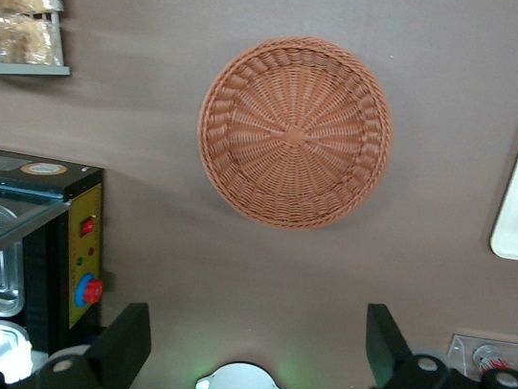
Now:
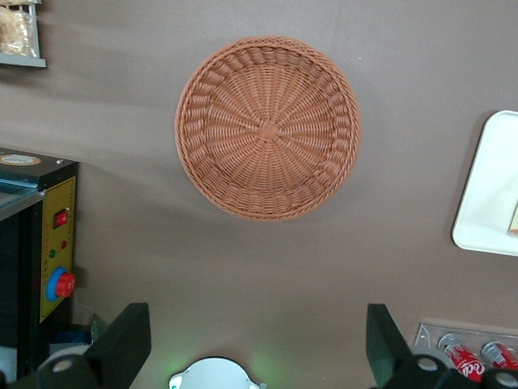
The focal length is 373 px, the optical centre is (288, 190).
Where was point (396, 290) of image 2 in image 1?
[429, 299]
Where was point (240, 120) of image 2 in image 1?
[265, 124]
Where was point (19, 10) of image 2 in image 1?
[42, 18]
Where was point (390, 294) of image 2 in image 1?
[421, 303]
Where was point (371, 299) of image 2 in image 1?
[402, 308]
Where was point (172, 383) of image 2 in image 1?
[199, 387]
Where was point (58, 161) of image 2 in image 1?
[84, 169]
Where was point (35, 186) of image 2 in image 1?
[61, 196]
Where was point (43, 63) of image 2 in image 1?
[67, 71]
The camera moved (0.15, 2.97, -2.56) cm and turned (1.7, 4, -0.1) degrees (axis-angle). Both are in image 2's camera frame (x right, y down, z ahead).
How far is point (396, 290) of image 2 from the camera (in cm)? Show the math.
In image 1: (429, 299)
Lens distortion: small
With the camera's turn undone = (429, 299) rotated by (-1.7, -4, 0.1) degrees = (401, 309)
Shift in y = 309 - 290 = 19 px
Pixels from centre = 309 - 190 = 119 px
Depth = (focal length * move down - pixels from centre * move ahead) / shift = (373 * 2.97 - 119 * (-2.56)) / 19 = (1107.81 - (-304.64)) / 19 = 1412.45 / 19 = 74.3 cm
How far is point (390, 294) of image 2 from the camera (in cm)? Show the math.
In image 1: (421, 303)
Lens distortion: small
With the camera's turn undone = (421, 303) rotated by (-1.7, -4, 0.1) degrees = (393, 313)
Shift in y = 313 - 294 = 19 px
Pixels from centre = 313 - 190 = 123 px
Depth = (focal length * move down - pixels from centre * move ahead) / shift = (373 * 2.97 - 123 * (-2.56)) / 19 = (1107.81 - (-314.88)) / 19 = 1422.69 / 19 = 74.9 cm
